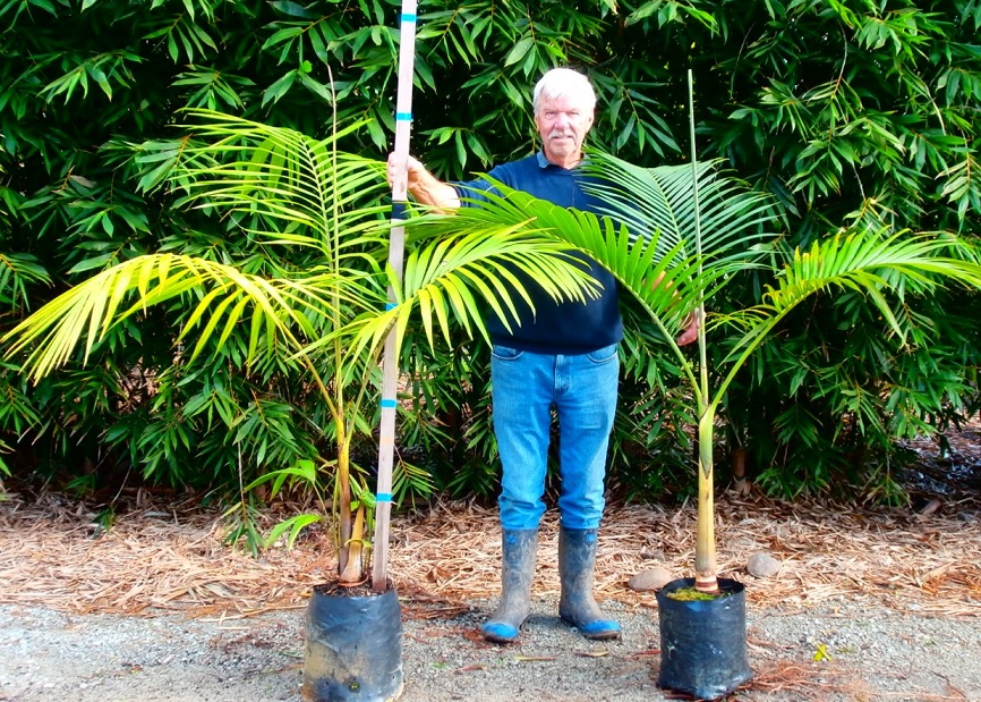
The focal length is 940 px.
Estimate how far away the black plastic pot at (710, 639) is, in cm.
230.5
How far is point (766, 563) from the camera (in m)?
3.367
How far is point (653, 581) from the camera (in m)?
3.225
